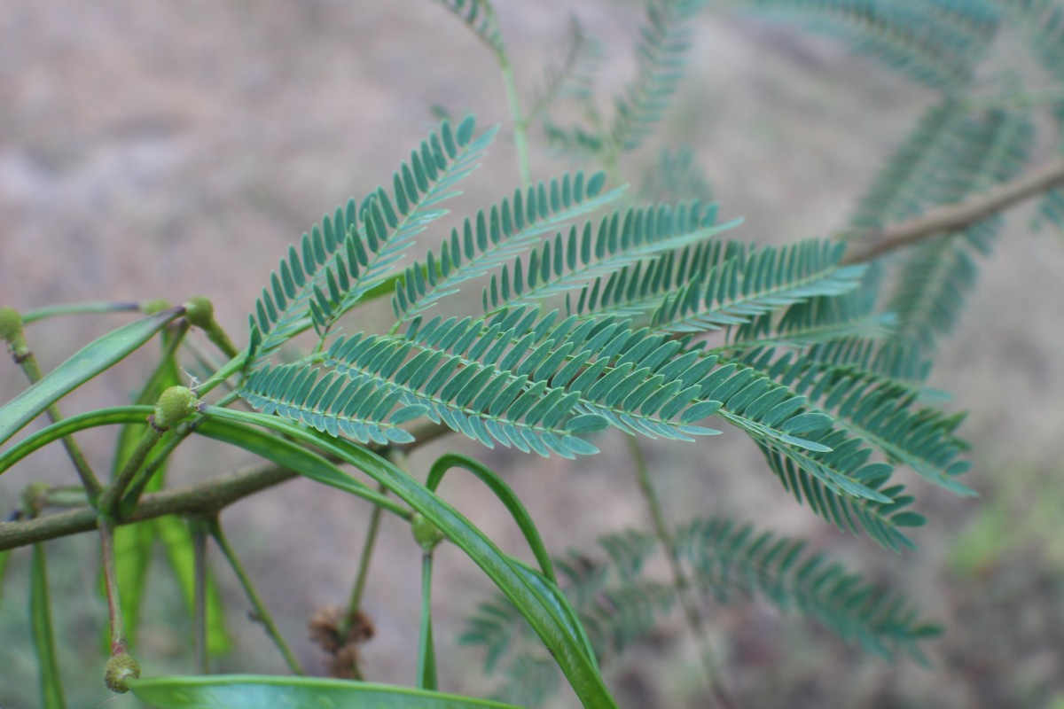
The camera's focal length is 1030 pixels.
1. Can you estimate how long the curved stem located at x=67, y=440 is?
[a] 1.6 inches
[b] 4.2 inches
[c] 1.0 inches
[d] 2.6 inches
[c]
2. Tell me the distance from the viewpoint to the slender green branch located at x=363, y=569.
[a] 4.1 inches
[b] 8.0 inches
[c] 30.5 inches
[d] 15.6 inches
[b]
